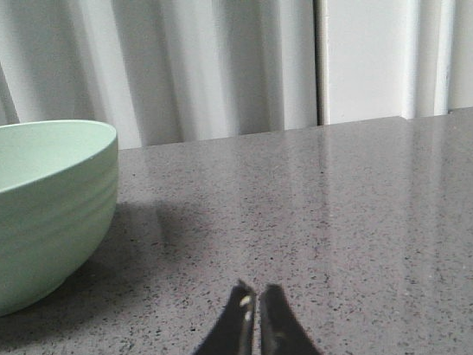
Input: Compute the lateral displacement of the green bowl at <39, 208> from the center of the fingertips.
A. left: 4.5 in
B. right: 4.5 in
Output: A. left: 4.5 in
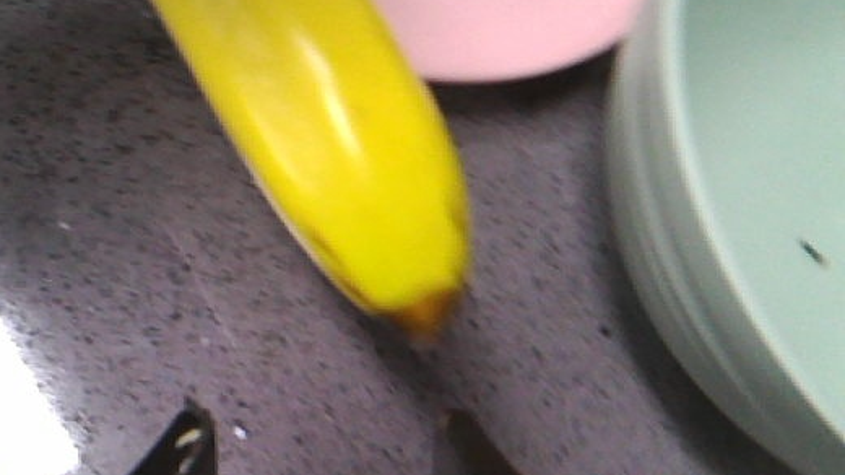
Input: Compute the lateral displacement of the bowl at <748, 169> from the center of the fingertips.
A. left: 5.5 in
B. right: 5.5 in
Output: B. right: 5.5 in
